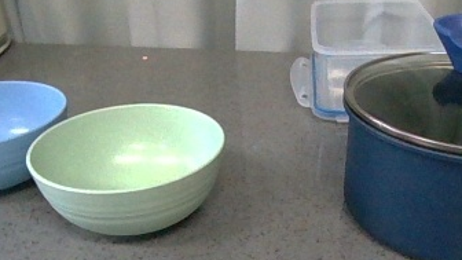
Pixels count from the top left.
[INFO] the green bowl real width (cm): 13
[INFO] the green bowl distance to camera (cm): 44
